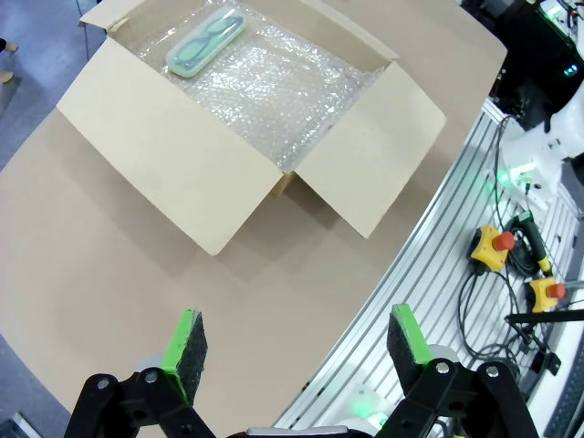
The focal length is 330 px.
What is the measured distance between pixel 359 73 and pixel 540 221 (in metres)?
0.66

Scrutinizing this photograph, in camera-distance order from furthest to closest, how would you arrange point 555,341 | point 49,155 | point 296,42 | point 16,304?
point 555,341
point 296,42
point 49,155
point 16,304

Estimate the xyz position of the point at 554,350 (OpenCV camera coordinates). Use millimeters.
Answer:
(695, 335, 627)

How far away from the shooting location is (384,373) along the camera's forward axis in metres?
0.59

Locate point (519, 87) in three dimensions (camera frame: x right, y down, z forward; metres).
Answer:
(1.589, -0.952, 1.775)

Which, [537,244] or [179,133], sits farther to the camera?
[537,244]

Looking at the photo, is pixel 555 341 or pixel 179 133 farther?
pixel 555 341

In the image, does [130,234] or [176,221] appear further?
[130,234]

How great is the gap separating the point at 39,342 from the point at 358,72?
0.66m

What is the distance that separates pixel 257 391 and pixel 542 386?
73.3cm

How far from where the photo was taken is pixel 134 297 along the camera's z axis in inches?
16.26

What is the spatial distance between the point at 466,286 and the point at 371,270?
33.9cm

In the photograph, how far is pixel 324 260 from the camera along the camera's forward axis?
47.0 centimetres

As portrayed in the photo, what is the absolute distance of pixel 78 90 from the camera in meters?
0.38

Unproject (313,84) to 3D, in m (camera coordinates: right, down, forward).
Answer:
(0.036, -0.229, 0.511)

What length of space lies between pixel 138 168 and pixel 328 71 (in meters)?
0.34

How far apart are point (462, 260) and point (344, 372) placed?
0.36 m

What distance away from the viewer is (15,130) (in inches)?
50.06

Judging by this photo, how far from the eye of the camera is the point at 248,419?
405mm

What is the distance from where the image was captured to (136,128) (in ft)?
1.23

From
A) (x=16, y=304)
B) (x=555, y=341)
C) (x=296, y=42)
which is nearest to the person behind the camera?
(x=16, y=304)

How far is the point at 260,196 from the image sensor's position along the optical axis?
1.237ft

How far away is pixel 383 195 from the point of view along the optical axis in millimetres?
405
